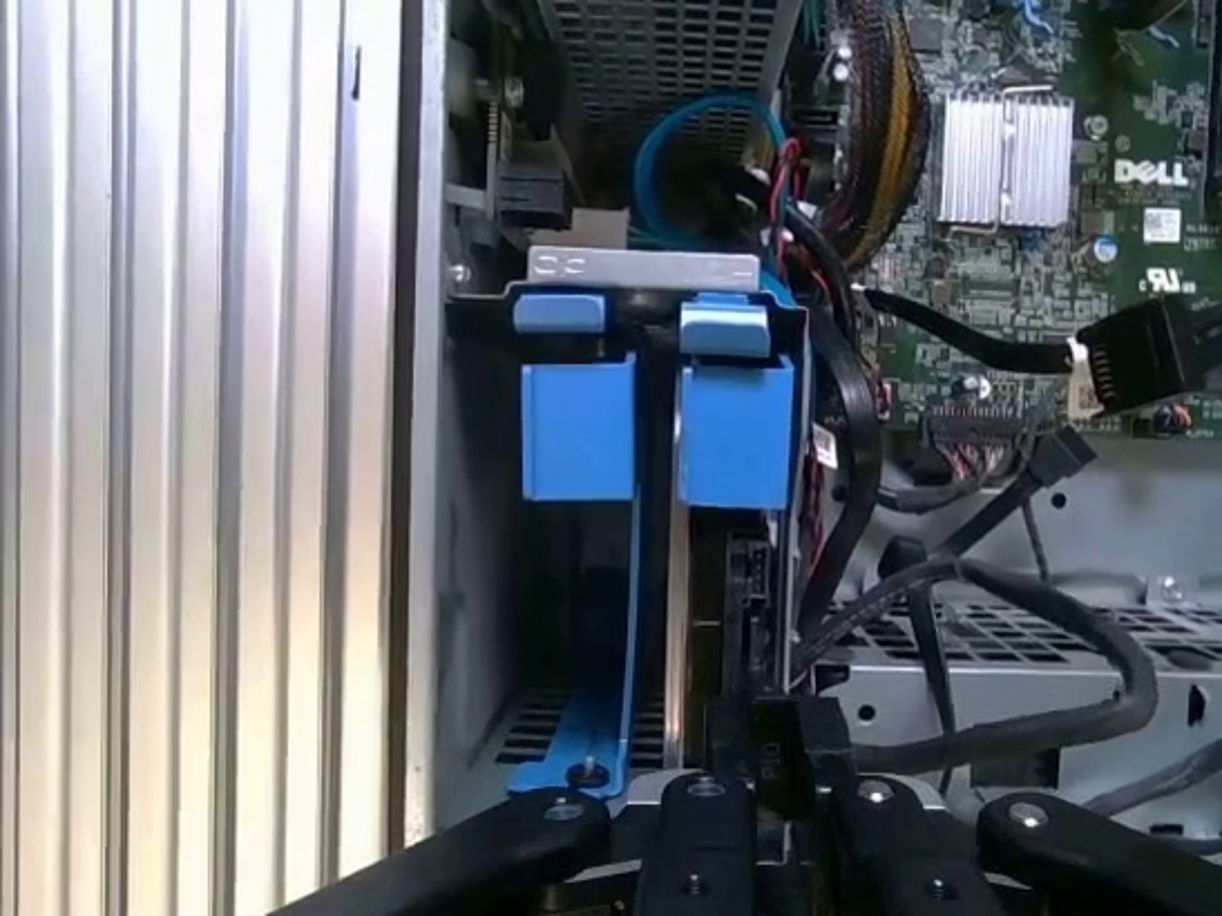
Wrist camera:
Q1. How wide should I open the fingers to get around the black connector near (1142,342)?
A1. 15 mm.

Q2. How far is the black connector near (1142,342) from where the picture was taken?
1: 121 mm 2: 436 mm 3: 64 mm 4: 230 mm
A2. 1

